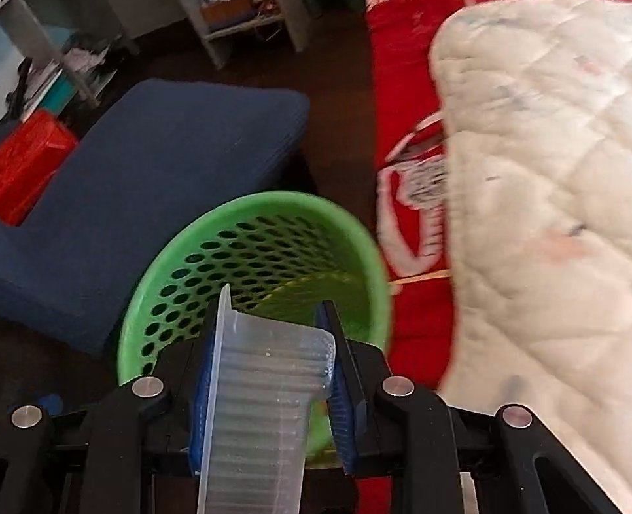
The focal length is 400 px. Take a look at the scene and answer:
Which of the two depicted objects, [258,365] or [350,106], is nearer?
[258,365]

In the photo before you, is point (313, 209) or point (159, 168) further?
point (159, 168)

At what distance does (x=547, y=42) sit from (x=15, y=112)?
1803 millimetres

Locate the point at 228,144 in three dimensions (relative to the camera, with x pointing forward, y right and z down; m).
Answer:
(0.488, -0.110, -0.142)

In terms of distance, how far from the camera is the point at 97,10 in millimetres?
1652

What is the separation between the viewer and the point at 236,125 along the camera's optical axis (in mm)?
504

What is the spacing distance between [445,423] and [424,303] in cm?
21.8

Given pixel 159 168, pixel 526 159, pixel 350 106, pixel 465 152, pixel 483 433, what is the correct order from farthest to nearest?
pixel 350 106 → pixel 159 168 → pixel 465 152 → pixel 526 159 → pixel 483 433

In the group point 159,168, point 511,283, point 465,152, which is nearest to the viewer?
point 511,283

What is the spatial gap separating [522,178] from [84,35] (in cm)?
231.5

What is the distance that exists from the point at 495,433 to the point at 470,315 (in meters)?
0.17

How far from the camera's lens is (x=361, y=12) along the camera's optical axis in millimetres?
1415

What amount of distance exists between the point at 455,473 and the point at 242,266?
0.42 metres

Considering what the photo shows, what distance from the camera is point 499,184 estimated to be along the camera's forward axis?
238 mm

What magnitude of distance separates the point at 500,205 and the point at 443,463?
20.5 cm

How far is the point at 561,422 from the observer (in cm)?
14.9

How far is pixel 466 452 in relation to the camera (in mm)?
72

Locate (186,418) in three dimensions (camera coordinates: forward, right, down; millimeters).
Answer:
(73, -25, 33)

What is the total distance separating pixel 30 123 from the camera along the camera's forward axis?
0.73 meters

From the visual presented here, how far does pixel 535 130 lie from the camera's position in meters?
0.24

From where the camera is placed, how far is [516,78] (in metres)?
0.28

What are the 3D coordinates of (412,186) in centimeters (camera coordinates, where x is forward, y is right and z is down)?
(35.7, 8.9, -6.3)

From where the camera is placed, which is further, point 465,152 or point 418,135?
point 418,135
